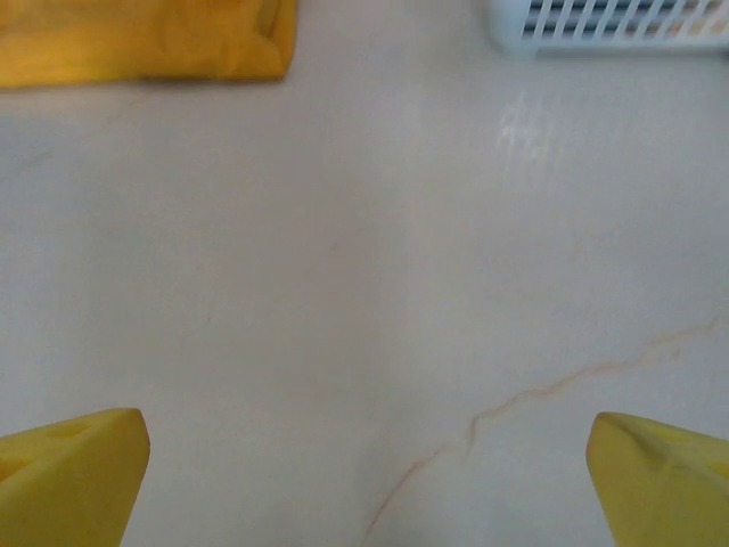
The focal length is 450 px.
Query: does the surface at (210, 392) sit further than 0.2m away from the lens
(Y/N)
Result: N.
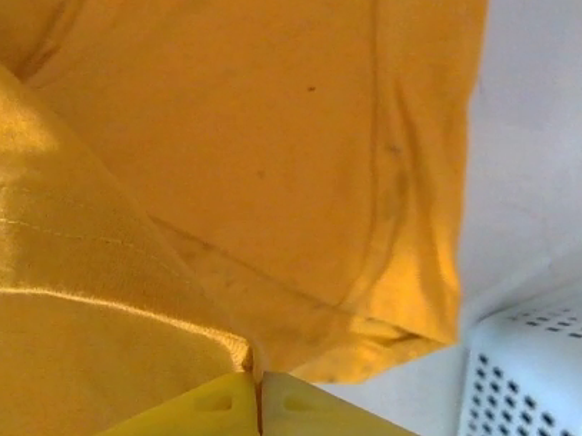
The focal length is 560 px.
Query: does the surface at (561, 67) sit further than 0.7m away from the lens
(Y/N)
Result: N.
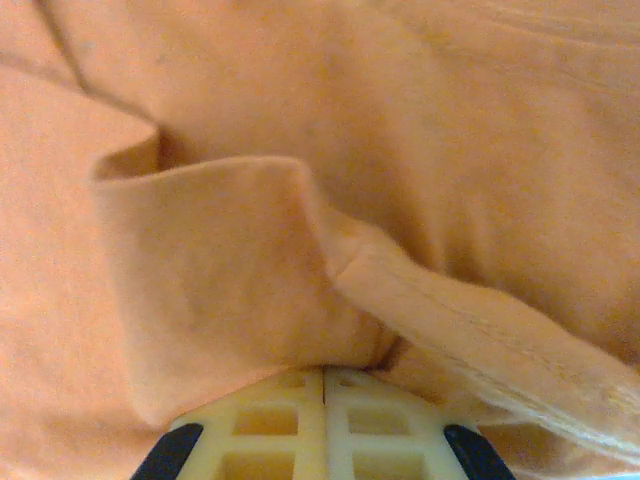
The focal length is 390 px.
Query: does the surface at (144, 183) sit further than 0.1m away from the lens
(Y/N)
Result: N.
